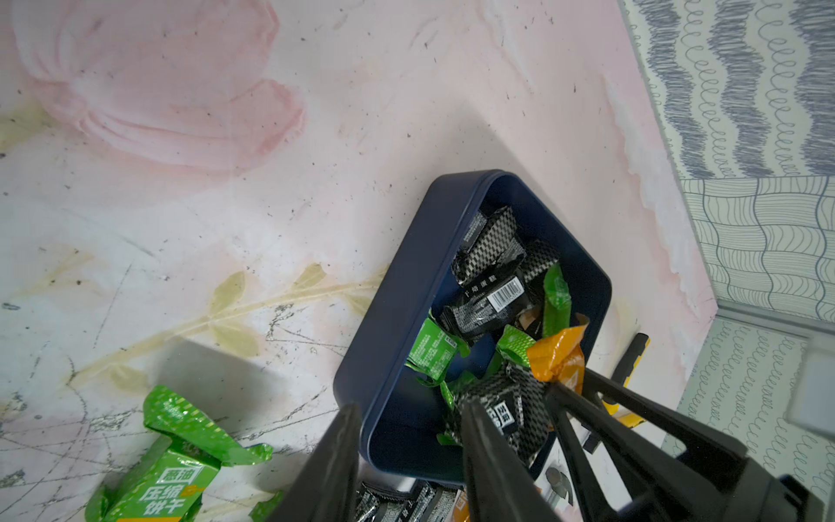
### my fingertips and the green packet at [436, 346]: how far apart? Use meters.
0.127

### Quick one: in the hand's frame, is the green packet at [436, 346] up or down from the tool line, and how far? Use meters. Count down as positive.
0.069

